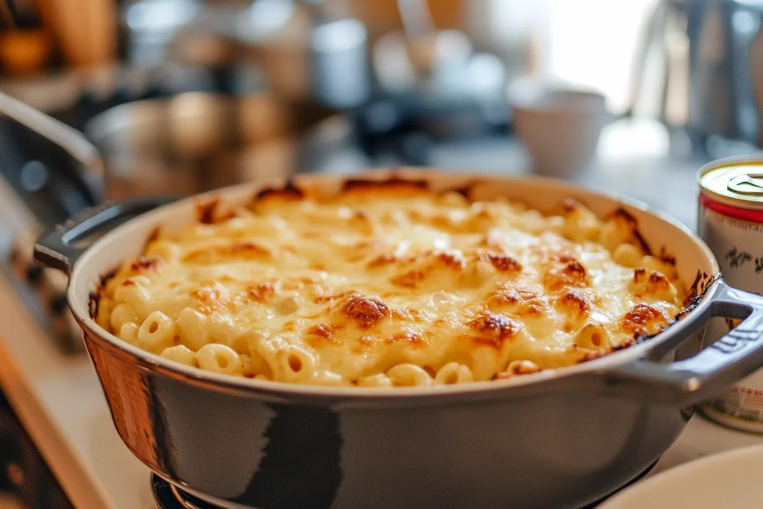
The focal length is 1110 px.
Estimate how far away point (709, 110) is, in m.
0.691
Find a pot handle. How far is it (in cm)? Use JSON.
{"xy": [84, 225], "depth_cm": 52.9}
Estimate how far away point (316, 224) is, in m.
0.584
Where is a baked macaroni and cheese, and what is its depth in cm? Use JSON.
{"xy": [390, 286], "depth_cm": 49.8}
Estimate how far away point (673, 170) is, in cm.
74.2
